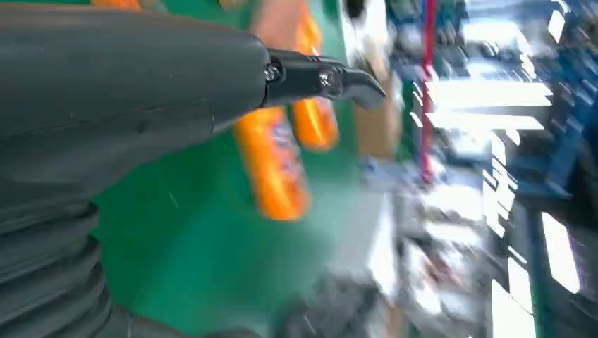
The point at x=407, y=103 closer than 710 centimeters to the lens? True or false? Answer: true
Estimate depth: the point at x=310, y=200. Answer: 28.7 inches
